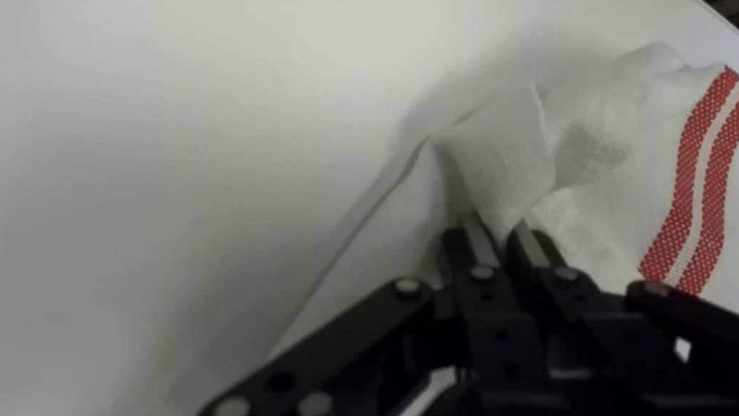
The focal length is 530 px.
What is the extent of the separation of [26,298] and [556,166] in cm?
16.3

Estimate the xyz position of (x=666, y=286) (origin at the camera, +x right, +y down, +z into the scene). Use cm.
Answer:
(7.0, 1.8, 12.1)

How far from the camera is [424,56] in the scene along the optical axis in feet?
0.57

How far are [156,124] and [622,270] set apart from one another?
15.7 cm

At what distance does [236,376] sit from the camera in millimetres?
170

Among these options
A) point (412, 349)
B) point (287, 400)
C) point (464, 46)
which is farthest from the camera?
point (464, 46)

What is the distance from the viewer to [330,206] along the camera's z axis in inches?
6.78

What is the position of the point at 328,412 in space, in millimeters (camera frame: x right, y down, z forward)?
(-6, 33, 86)

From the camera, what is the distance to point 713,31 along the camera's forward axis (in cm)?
19.5

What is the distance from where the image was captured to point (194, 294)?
166mm

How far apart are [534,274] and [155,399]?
0.12m

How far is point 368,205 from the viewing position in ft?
0.57

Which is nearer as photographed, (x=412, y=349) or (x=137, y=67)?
(x=412, y=349)

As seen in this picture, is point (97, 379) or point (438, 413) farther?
point (97, 379)

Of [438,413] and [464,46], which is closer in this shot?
[438,413]

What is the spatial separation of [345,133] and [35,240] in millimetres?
96

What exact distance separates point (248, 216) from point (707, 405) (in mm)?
129

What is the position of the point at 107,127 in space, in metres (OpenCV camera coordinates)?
(-0.078, -0.024, 0.160)

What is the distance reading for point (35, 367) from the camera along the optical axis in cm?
16.0

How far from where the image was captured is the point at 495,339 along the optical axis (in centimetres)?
9.6

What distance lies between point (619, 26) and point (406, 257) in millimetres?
117

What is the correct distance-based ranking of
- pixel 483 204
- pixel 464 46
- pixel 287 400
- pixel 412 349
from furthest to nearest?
pixel 464 46, pixel 483 204, pixel 412 349, pixel 287 400

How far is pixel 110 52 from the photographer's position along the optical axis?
0.16m
